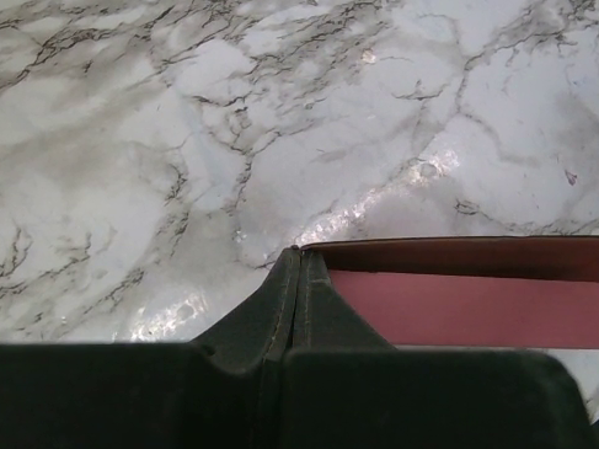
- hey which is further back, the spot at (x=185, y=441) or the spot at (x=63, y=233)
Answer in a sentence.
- Between the spot at (x=185, y=441) and the spot at (x=63, y=233), the one lying at greater depth is the spot at (x=63, y=233).
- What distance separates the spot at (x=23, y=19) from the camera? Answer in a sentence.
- The camera's distance to the spot at (x=23, y=19) comes out to 0.262 m.
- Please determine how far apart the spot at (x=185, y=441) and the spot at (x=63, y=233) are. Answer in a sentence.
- A string stretched from the spot at (x=185, y=441) to the spot at (x=63, y=233) would measure 0.223 m.
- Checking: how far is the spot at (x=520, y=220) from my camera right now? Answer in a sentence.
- The picture puts the spot at (x=520, y=220) at a depth of 0.257 m.
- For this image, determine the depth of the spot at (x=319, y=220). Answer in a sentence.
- The camera sees the spot at (x=319, y=220) at a depth of 0.247 m.
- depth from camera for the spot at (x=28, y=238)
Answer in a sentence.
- From the look of it, the spot at (x=28, y=238) is 0.234 m from the camera.
